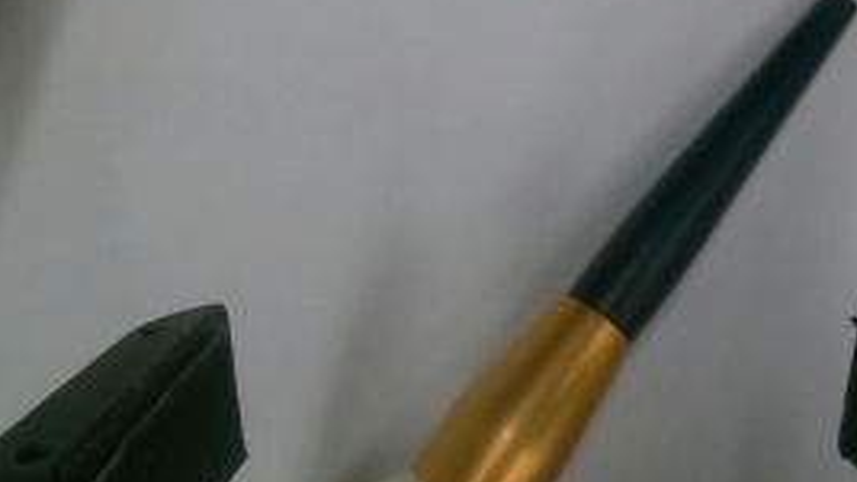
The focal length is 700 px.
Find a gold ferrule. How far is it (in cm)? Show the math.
Location: (495, 457)
Edges: (483, 380), (572, 448)
Apparent size = √((572 - 483)² + (448 - 380)²) = 112 px
Physical size ≈ 2.2 cm
Distance from the camera = focal length × physical size / apparent size = 700 × 2.2 / 112 = 13.8 cm
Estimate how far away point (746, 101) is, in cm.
15.1
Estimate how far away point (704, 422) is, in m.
0.156
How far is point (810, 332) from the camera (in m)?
0.158
